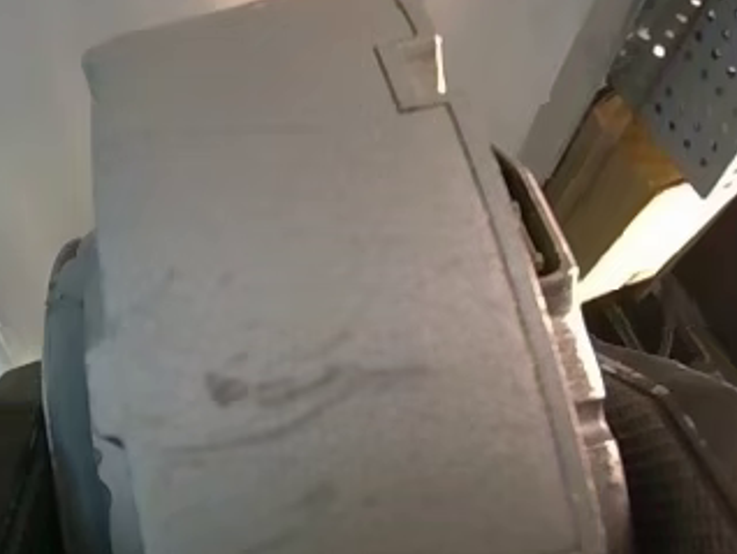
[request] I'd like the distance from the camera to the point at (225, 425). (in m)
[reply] Looks like 0.067 metres.
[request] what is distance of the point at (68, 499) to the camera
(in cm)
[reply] The depth is 7.3 centimetres.
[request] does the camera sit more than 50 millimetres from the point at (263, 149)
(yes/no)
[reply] Yes
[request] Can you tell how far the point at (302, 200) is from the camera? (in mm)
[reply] 75 millimetres from the camera.
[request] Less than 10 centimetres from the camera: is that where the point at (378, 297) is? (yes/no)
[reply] Yes
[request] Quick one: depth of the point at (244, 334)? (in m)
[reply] It's 0.070 metres away.
